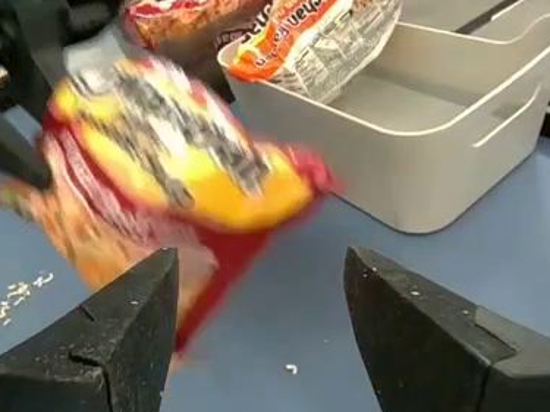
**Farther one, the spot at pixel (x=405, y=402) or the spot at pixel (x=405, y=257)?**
spot at pixel (x=405, y=257)

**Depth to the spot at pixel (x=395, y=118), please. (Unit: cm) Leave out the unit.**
37.7

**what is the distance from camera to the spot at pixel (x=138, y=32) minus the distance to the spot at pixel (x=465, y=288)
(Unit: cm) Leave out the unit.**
14.1

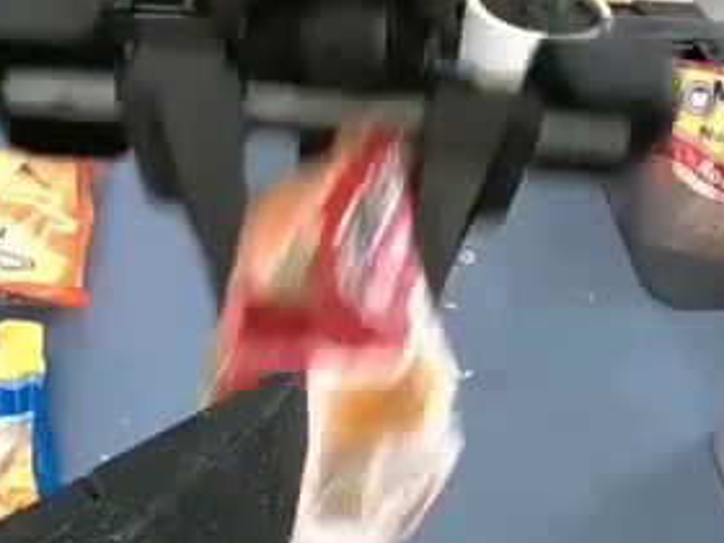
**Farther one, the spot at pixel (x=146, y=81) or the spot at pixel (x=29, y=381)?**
spot at pixel (x=29, y=381)

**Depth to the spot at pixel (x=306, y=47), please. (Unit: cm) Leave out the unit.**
22.5

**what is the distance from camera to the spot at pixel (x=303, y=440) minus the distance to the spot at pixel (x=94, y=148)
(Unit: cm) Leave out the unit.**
-15.0

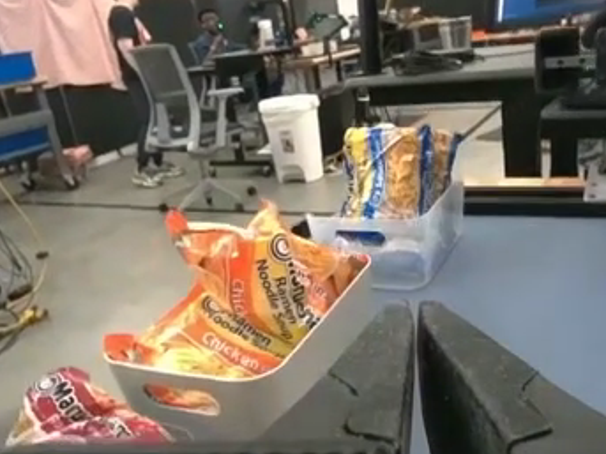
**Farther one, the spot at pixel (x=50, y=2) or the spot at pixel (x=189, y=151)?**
spot at pixel (x=50, y=2)

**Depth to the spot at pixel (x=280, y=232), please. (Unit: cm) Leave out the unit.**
42.2

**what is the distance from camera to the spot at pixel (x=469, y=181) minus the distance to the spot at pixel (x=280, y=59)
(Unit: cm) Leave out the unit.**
-363.4

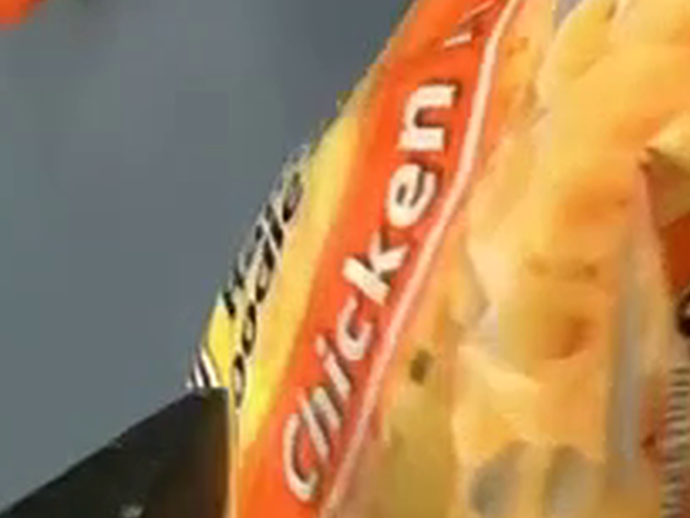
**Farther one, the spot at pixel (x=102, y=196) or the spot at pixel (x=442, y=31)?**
spot at pixel (x=102, y=196)

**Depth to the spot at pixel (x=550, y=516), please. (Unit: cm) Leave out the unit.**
9.0

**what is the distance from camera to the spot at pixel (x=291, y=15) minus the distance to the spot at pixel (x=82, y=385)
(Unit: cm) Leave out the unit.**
-7.0

